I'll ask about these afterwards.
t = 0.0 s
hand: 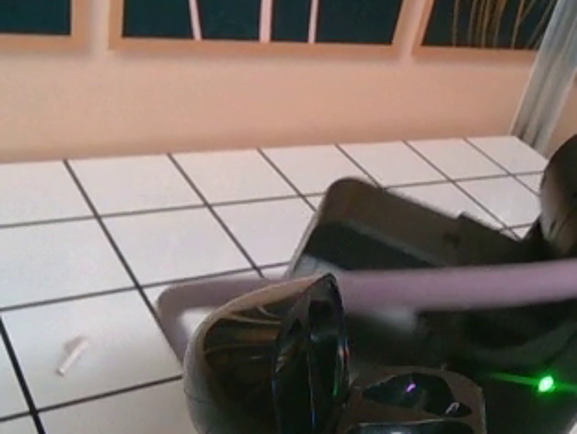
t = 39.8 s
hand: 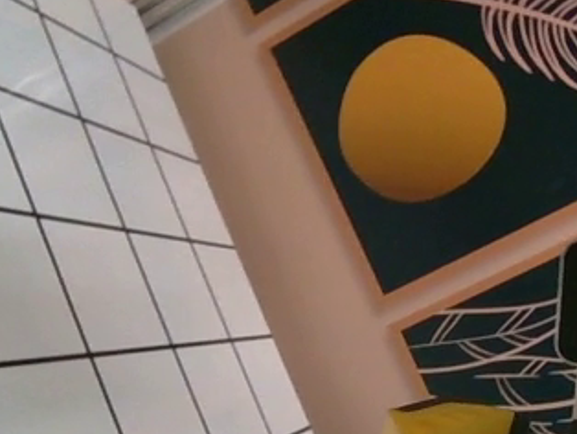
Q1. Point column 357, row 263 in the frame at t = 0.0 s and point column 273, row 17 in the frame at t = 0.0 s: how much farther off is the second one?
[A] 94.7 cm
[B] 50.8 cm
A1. [B] 50.8 cm

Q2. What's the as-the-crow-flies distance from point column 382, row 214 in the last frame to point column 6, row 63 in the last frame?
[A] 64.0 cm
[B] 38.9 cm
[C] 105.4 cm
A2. [B] 38.9 cm

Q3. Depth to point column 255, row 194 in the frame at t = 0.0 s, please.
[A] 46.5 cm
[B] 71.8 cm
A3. [B] 71.8 cm

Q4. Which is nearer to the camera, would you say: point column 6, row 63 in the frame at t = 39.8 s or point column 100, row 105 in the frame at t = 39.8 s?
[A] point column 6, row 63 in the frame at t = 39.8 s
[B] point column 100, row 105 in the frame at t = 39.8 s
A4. [A] point column 6, row 63 in the frame at t = 39.8 s

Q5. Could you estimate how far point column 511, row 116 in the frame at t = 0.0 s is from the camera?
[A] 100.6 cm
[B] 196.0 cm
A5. [A] 100.6 cm

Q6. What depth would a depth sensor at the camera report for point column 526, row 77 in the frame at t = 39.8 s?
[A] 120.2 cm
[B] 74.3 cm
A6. [B] 74.3 cm

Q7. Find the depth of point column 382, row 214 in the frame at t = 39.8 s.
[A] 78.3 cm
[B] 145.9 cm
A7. [A] 78.3 cm

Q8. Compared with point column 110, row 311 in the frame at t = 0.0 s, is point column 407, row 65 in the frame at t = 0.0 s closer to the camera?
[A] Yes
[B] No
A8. [B] No

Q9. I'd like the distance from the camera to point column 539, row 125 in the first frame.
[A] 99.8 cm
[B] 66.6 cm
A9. [A] 99.8 cm

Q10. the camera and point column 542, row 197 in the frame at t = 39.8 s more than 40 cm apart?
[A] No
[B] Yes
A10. [B] Yes

